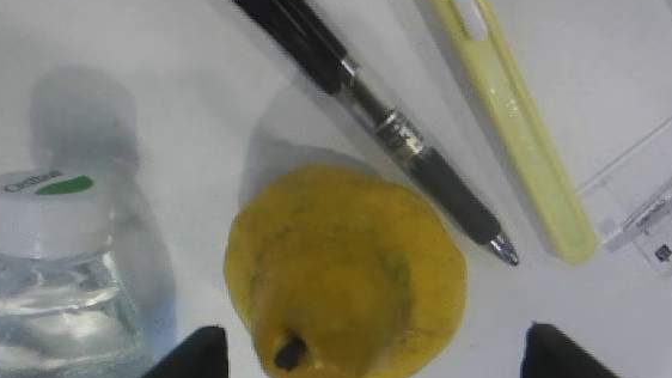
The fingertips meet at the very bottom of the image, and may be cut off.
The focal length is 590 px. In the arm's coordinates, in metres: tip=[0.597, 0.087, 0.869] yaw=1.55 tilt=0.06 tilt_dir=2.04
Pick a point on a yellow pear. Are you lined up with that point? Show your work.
Yellow pear: pixel (342, 281)
Going straight down, the gripper lands at: (372, 330)
Offset right in the picture ≈ -0.007 m
Offset up in the picture ≈ 0.009 m
Picture right, in the arm's axes = (cos(yaw), sin(yaw)) = (cos(1.55), sin(1.55)) = (0.021, 1.000)
Picture up, in the arm's axes = (-sin(yaw), cos(yaw)) = (-1.000, 0.021)
Move = offset right × picture right + offset up × picture up = -0.007 × (0.021, 1.000) + 0.009 × (-1.000, 0.021) = (-0.009, -0.007) m
Goal = tip + move = (0.597, 0.087) + (-0.009, -0.007) = (0.588, 0.080) m
Length of the move = √((-0.009)² + (-0.007)²) = 0.011 m
Lined up (within 0.02 m)? 0.011 < 0.02, so yes
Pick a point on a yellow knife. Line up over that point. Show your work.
Yellow knife: pixel (508, 113)
Going straight down, the gripper lands at: (372, 330)
Offset right in the picture ≈ 0.048 m
Offset up in the picture ≈ 0.037 m
Picture right, in the arm's axes = (cos(yaw), sin(yaw)) = (cos(1.55), sin(1.55)) = (0.021, 1.000)
Picture up, in the arm's axes = (-sin(yaw), cos(yaw)) = (-1.000, 0.021)
Move = offset right × picture right + offset up × picture up = 0.048 × (0.021, 1.000) + 0.037 × (-1.000, 0.021) = (-0.036, 0.049) m
Goal = tip + move = (0.597, 0.087) + (-0.036, 0.049) = (0.561, 0.136) m
Length of the move = √((-0.036)² + 0.049²) = 0.061 m
Lined up before moving (within 0.02 m)? 0.061 ≥ 0.02, so no
